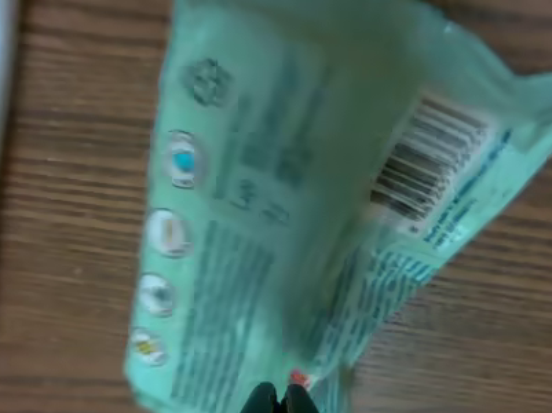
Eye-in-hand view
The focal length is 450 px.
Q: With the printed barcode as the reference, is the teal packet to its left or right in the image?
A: left
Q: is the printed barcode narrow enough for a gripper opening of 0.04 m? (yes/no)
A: Yes
